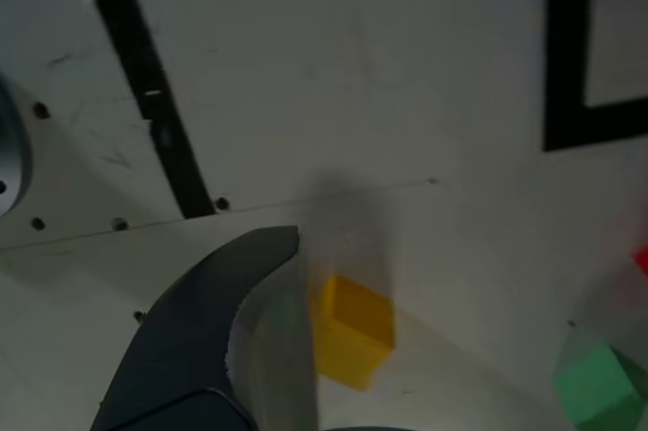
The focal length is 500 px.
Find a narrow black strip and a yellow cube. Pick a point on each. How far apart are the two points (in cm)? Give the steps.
Narrow black strip: at (149, 94), depth ≈ 24.4 cm
Yellow cube: at (354, 329), depth ≈ 25.6 cm
Difference in the image plane ≈ 15.5 cm
Depth difference = 25.6 - 24.4 = 1.2 cm
Total distance = √(difference in the image plane² + depth difference²) = √(15.5² + 1.2²) = 15.5 cm
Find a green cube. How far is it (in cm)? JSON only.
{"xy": [601, 393], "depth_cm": 27.8}
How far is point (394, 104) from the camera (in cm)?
23.3
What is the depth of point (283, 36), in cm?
22.2
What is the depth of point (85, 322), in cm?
33.3
